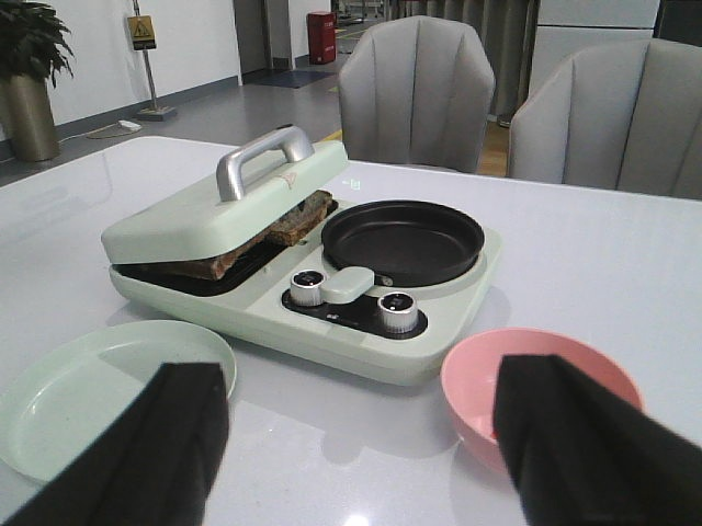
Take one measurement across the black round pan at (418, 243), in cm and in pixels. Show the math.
Actual span: about 15.6 cm
Edge pixels: (323, 243), (483, 243)
Span in pixels = 483 - 323 = 160 px
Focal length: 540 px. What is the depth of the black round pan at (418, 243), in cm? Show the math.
Depth = focal length * actual span / span in pixels = 540 * 15.6 / 160 = 52.6 cm
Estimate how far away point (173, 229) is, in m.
0.47
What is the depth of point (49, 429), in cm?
42.3
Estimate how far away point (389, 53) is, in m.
1.75
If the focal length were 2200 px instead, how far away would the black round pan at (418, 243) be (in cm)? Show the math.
Depth = focal length * actual span / span in pixels = 2200 * 15.6 / 160 = 214.5 cm
